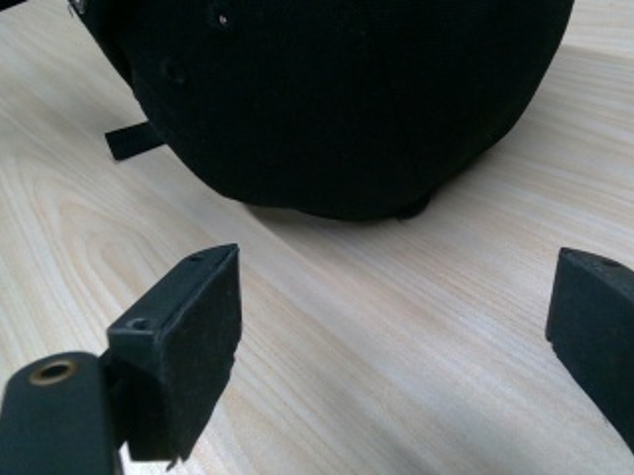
Operator: Camera distance of the surface at (x=50, y=169)?
Robot: 0.272 m
Operator: Estimate depth: the surface at (x=28, y=216).
Robot: 0.243 m
Operator: Work out which of the surface at (x=12, y=101) and the surface at (x=211, y=361) is closer to the camera.
Robot: The surface at (x=211, y=361)
Operator: Which sits further from the lens, the surface at (x=22, y=38) or the surface at (x=555, y=390)?
Robot: The surface at (x=22, y=38)
